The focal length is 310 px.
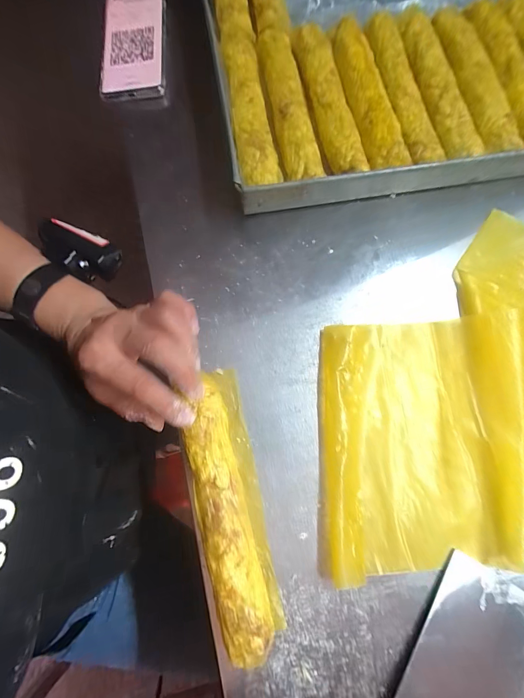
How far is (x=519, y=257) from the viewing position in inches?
12.39

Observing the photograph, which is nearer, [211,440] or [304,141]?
[211,440]

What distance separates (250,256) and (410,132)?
209mm

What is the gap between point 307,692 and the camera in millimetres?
238

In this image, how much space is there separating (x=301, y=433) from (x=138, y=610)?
328 millimetres

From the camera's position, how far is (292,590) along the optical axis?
0.254 meters

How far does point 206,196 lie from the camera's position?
385 mm

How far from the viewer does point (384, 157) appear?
1.042 feet

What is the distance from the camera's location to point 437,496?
0.265 meters

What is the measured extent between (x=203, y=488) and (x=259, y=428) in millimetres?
68

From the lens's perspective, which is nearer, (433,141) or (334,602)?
(334,602)

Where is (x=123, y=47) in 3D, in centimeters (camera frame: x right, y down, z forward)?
(-16.4, -35.9, 37.1)

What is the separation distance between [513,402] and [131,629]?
0.490 meters

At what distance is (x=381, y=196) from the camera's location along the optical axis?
0.333m

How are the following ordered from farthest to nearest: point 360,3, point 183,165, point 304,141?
1. point 360,3
2. point 183,165
3. point 304,141

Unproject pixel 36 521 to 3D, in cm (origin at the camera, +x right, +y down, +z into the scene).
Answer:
(-12.5, 9.6, 17.2)

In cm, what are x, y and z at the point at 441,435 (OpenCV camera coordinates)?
(15.9, 7.7, 27.6)

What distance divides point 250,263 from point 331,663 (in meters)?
0.346

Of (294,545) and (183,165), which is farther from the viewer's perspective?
(183,165)

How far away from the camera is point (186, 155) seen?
341 mm

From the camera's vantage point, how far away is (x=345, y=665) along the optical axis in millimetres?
241

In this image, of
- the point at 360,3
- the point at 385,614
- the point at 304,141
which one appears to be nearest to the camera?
the point at 385,614

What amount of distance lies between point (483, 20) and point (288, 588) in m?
0.622
